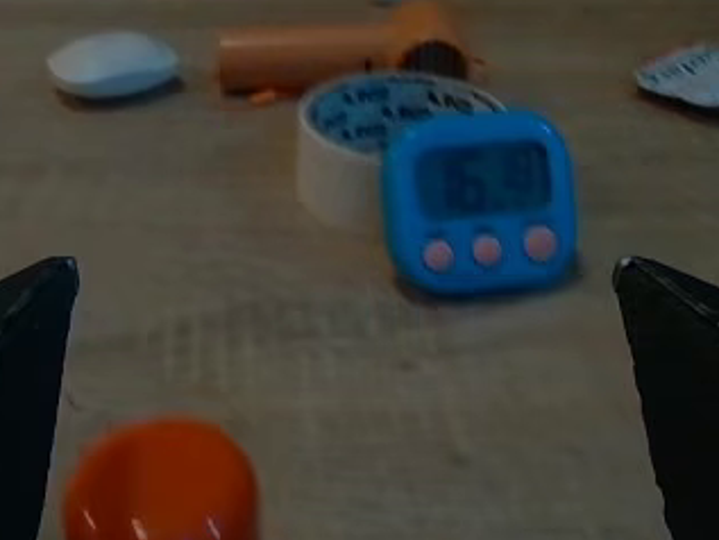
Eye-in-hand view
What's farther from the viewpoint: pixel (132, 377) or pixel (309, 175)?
In this photo, of pixel (132, 377) and pixel (309, 175), the more distant one is pixel (309, 175).
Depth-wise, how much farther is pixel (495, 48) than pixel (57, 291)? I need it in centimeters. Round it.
The depth offset of pixel (495, 48) relative to pixel (57, 291) is 45 cm.
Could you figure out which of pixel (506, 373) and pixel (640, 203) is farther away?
For pixel (506, 373) versus pixel (640, 203), the deeper object is pixel (640, 203).
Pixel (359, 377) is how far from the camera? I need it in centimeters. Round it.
Seen from the camera, pixel (359, 377) lies at a depth of 30 cm.
